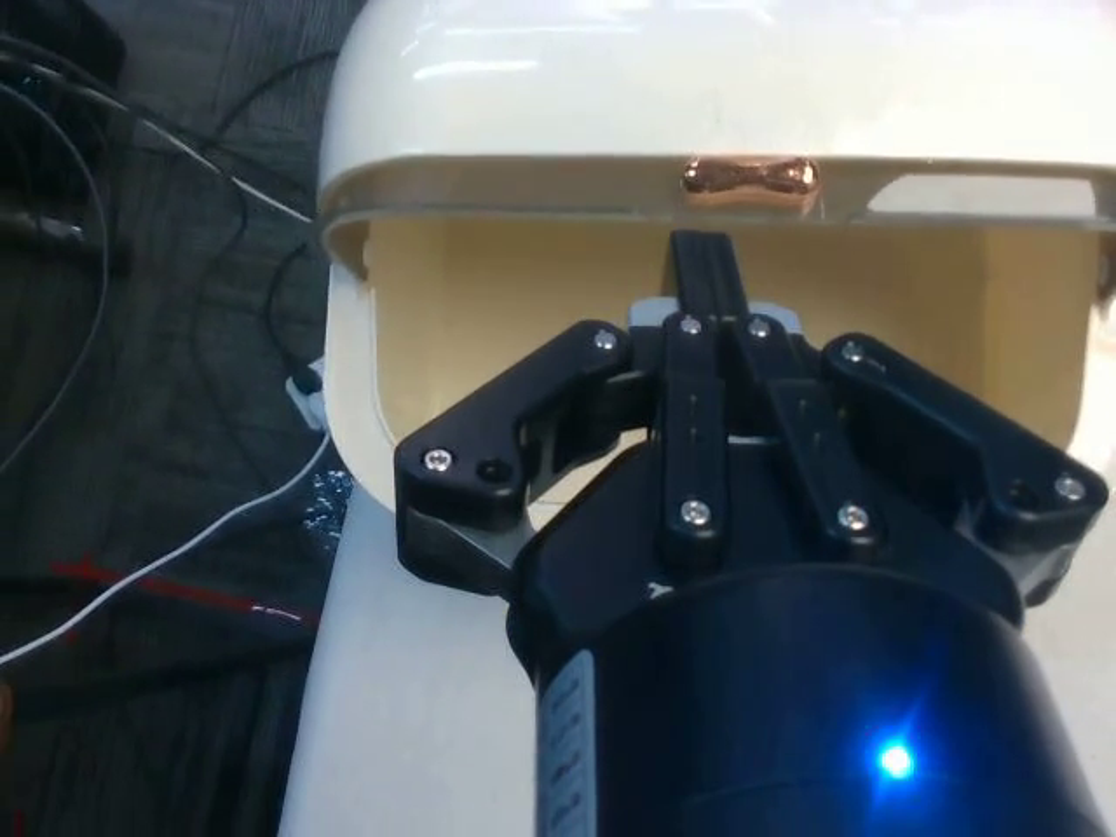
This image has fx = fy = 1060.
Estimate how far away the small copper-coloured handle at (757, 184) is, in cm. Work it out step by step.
True span ≈ 4.4 cm
Edge pixels: (682, 184), (820, 184)
Apparent span = 820 − 682 = 138 px
Distance from the camera = focal length × true span / apparent span = 1060 × 4.4 / 138 = 33.8 cm
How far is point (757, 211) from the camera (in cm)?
34.5
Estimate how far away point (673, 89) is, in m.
0.341
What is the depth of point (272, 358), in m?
1.452
